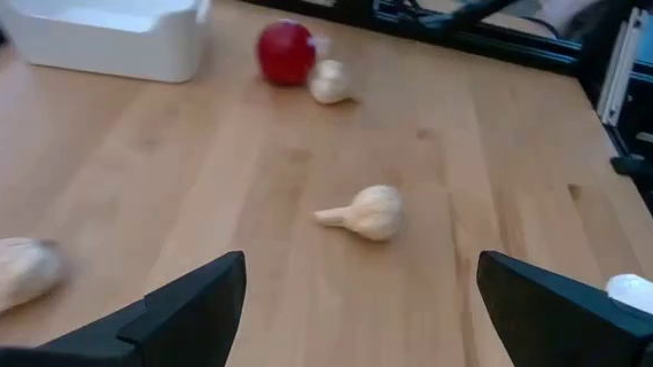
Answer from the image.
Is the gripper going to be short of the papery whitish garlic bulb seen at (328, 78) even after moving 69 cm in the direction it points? nope
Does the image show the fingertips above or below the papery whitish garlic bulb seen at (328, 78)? In the image, the fingertips are below the papery whitish garlic bulb seen at (328, 78).
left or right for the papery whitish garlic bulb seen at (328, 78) Left for the papery whitish garlic bulb seen at (328, 78).
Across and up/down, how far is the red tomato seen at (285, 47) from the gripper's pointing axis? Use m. To center the red tomato seen at (285, 47) on the tool axis, the gripper moves 0.057 m left and 0.084 m up.
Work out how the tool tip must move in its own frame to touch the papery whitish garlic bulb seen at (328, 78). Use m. The fingertips will meet the papery whitish garlic bulb seen at (328, 78) after a gripper-frame move of 0.010 m left, 0.052 m up and 0.327 m forward.
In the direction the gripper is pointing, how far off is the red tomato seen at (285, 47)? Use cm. 33.7 cm ahead.
